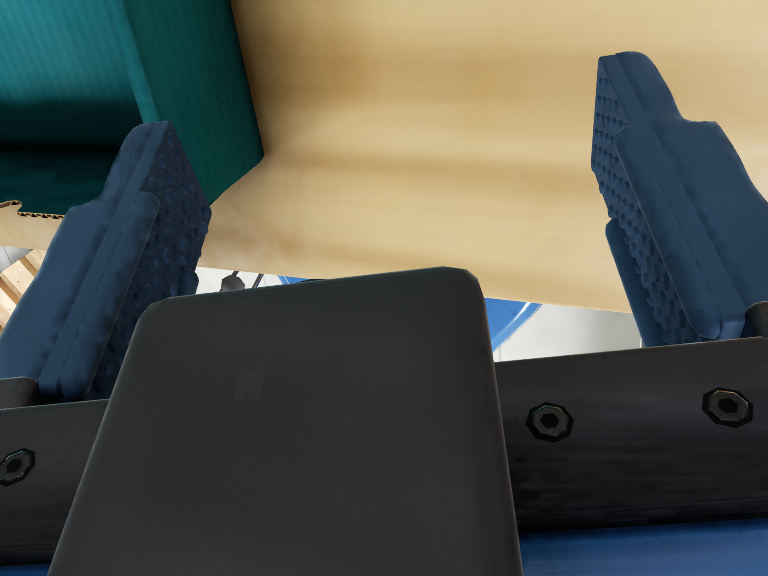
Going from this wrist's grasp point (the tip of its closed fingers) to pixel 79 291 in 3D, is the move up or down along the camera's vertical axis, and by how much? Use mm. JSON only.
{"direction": "down", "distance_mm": 35}

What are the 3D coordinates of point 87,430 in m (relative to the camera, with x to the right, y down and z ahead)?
(-0.035, 0.017, 0.078)

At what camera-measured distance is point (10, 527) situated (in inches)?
2.78

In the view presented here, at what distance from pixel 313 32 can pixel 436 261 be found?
13.8 centimetres

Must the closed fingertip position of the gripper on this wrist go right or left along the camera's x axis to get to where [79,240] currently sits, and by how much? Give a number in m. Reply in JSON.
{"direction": "left", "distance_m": 0.057}

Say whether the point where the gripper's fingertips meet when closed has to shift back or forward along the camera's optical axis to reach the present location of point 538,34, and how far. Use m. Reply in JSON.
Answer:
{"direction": "forward", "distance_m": 0.134}

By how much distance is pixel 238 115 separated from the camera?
0.34 meters

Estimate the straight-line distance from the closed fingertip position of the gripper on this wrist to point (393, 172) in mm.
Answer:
199

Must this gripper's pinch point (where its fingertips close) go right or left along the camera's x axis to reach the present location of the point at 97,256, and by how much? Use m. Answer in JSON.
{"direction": "left", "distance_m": 0.052}

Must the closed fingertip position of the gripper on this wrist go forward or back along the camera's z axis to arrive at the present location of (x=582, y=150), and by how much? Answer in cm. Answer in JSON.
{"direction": "forward", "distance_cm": 15.5}

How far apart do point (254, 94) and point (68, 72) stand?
12.3 cm

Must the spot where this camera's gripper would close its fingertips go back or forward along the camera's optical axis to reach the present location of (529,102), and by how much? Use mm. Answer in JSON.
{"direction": "forward", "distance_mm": 152}

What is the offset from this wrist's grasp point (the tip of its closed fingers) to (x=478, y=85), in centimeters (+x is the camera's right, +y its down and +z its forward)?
(4.4, -6.1, 15.6)

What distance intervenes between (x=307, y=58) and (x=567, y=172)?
14.2cm

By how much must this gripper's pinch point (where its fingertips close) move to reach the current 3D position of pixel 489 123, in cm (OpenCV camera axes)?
(5.1, -4.5, 16.4)

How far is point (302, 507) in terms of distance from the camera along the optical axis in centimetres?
4.3

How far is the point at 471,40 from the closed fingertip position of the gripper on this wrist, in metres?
0.17

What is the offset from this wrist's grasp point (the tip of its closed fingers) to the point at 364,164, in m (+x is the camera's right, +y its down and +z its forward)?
(-0.011, -0.032, 0.201)

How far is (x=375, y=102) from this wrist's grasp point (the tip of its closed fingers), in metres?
0.19

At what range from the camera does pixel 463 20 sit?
0.973 ft
